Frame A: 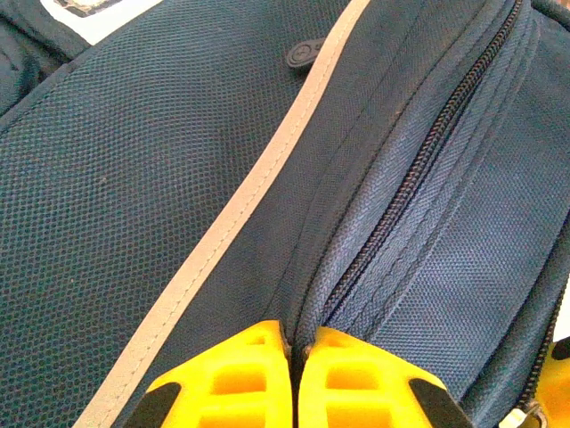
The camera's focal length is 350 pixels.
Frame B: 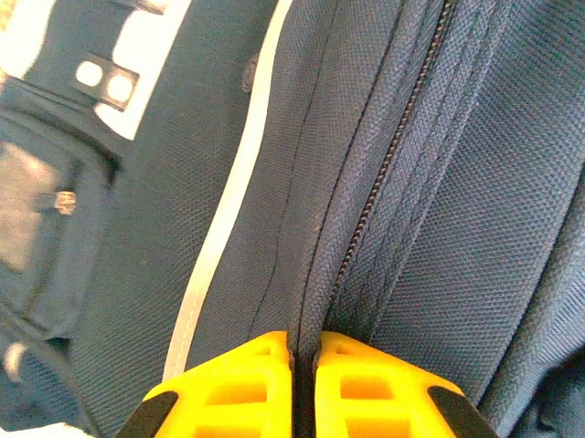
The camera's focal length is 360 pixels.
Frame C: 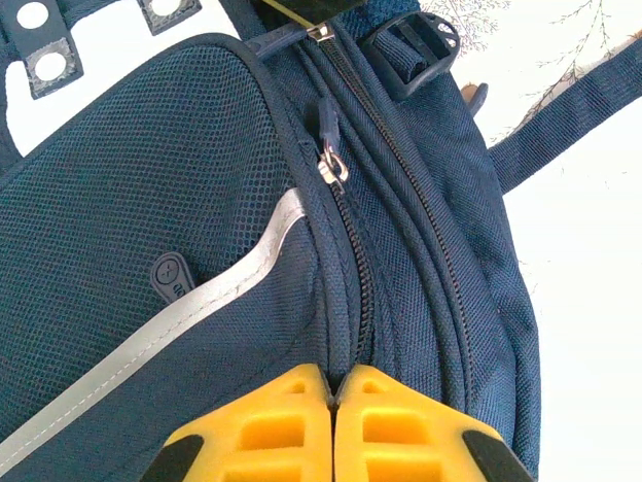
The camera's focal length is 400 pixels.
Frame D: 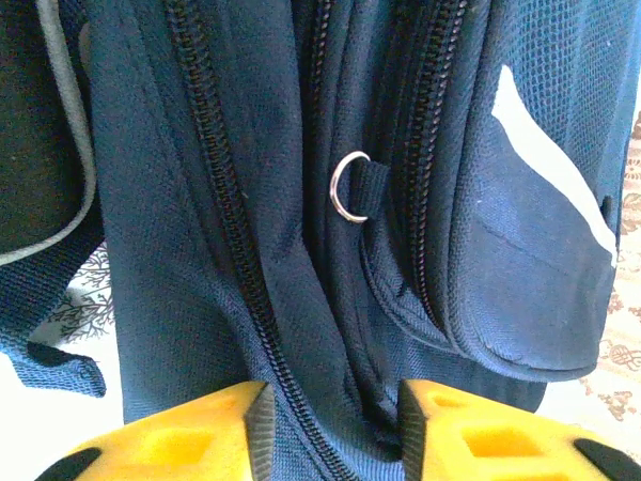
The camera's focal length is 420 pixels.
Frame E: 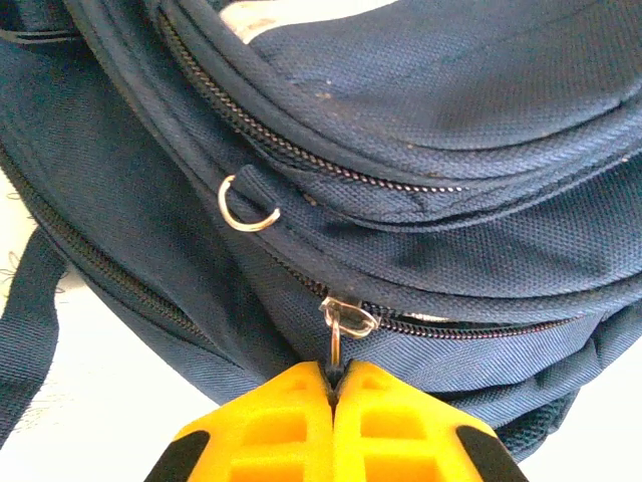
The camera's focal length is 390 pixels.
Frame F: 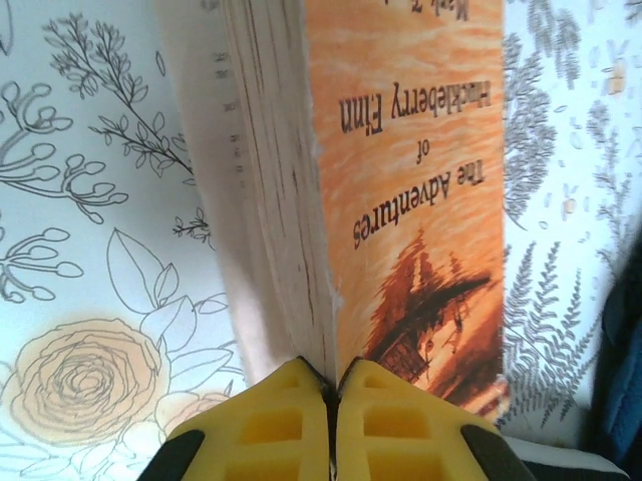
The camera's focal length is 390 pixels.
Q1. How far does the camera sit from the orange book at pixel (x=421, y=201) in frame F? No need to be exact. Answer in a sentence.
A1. The orange book at pixel (x=421, y=201) in frame F sits about 11 cm away.

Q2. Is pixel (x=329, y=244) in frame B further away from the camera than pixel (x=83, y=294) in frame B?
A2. Nope.

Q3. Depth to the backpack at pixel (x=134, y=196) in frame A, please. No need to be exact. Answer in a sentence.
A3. It's 14 cm away.

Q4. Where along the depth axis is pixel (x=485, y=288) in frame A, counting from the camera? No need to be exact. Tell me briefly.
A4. Looks like 11 cm.

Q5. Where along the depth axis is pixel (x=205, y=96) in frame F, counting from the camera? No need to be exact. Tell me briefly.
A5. About 11 cm.

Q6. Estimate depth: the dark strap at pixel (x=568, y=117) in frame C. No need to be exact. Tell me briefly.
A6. Close to 20 cm.

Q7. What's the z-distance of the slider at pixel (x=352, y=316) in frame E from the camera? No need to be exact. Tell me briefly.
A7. About 9 cm from the camera.

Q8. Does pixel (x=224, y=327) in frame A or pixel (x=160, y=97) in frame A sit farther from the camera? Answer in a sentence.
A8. Pixel (x=160, y=97) in frame A is more distant.

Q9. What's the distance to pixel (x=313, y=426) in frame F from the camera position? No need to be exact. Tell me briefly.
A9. Estimated at 6 cm.

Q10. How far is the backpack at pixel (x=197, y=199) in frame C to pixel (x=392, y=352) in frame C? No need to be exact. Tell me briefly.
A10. Approximately 8 cm.

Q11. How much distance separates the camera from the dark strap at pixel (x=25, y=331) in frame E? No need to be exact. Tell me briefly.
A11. 13 cm, roughly.

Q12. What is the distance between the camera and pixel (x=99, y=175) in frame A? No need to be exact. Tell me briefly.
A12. About 14 cm from the camera.

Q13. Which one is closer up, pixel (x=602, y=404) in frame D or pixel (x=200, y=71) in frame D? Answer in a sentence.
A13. Pretty sure it's pixel (x=200, y=71) in frame D.

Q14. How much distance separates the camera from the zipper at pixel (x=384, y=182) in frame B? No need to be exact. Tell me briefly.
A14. About 8 cm.

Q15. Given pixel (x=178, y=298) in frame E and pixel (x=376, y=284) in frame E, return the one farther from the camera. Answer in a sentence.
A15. It's pixel (x=178, y=298) in frame E.

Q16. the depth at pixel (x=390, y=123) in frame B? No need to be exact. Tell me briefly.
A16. Looks like 8 cm.

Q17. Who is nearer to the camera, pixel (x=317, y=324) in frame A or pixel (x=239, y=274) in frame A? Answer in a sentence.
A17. It's pixel (x=317, y=324) in frame A.

